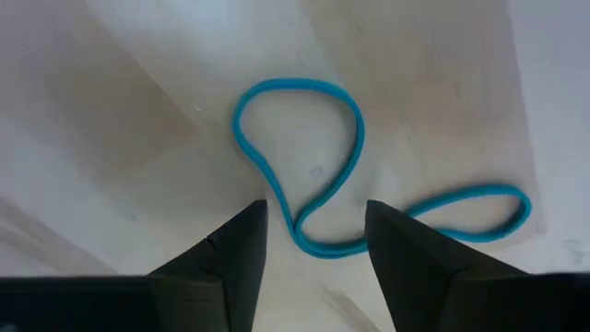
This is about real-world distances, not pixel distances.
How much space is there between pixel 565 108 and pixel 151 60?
4.83 inches

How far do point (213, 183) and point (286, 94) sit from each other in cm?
4.1

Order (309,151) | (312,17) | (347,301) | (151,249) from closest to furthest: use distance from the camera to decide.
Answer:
(312,17), (309,151), (151,249), (347,301)

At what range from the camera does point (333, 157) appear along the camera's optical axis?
9.9cm

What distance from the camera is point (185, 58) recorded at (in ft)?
0.262

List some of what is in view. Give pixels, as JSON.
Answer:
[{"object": "blue band", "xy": [309, 175]}]

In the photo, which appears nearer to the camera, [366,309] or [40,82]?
[40,82]

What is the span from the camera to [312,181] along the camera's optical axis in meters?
0.104

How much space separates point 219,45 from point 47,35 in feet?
0.142

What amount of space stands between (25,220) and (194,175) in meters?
0.069

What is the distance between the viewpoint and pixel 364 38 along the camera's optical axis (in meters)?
0.078

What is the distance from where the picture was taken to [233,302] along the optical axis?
0.065m

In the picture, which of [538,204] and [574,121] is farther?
[538,204]

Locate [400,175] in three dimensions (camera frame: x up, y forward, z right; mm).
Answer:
(-3, 104, 37)

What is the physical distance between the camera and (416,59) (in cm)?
8.2

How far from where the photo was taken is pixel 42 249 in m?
0.120

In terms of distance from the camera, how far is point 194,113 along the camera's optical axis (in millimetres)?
89

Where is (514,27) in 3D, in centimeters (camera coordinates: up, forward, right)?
(3.6, 7.8, 5.8)
